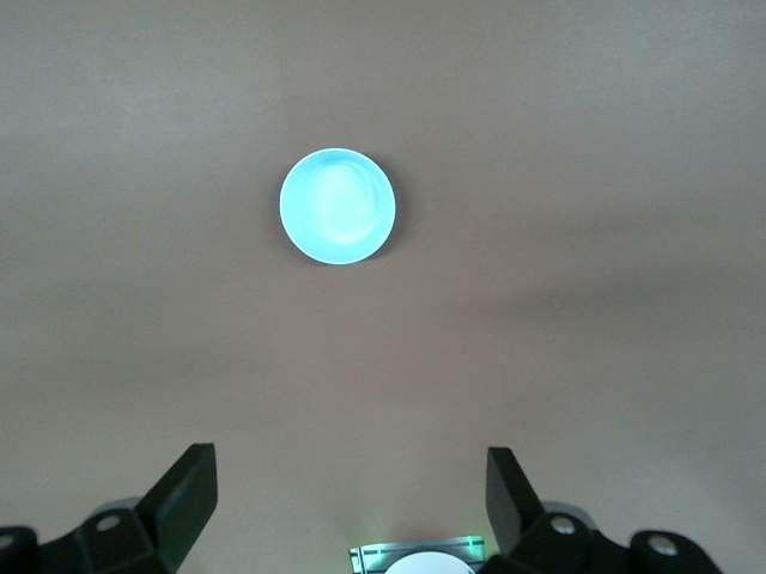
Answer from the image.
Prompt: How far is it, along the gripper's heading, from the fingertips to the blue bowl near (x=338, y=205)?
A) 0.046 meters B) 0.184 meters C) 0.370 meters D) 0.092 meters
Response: C)

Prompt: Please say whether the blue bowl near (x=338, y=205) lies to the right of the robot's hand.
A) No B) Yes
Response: A)

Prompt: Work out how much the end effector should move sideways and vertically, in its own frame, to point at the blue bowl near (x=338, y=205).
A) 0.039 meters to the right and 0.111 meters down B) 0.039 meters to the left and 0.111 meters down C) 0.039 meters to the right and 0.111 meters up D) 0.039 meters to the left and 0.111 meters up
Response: D)

